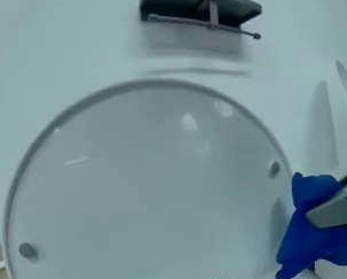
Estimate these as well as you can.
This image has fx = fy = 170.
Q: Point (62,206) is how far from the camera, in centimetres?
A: About 14.0 cm
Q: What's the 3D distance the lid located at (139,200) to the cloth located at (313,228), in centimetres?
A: About 18.8 cm
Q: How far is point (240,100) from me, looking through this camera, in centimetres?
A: About 49.7 cm
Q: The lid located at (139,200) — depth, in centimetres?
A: About 15.8 cm
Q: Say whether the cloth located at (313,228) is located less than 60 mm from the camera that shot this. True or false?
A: False
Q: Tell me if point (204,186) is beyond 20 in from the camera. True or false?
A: False
